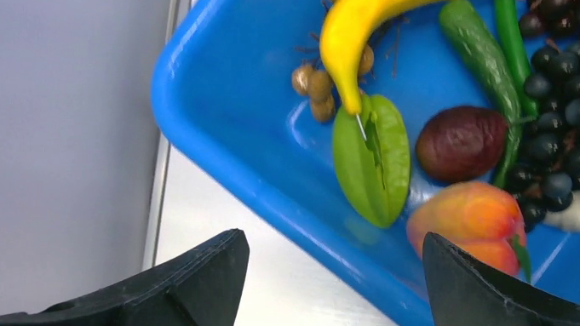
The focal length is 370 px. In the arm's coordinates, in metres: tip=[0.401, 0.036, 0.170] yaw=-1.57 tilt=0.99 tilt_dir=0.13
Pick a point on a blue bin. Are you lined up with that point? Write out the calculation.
Blue bin: at (235, 120)
Going straight down, the gripper lands at: (353, 236)
Gap right in the picture ≈ -0.090 m
Gap up in the picture ≈ 0.079 m
Picture right, in the arm's axes = (cos(yaw), sin(yaw)) = (cos(-1.57), sin(-1.57)) = (0.001, -1.000)
Picture up, in the arm's axes = (-sin(yaw), cos(yaw)) = (1.000, 0.001)
Move = gap right × picture right + gap up × picture up = -0.090 × (0.001, -1.000) + 0.079 × (1.000, 0.001) = (0.079, 0.090) m
Target = tip + move = (0.401, 0.036) + (0.079, 0.090) = (0.480, 0.126) m
Length of the move = √(0.079² + 0.090²) = 0.120 m
Lined up (within 0.02 m)? 0.120 ≥ 0.02, so no
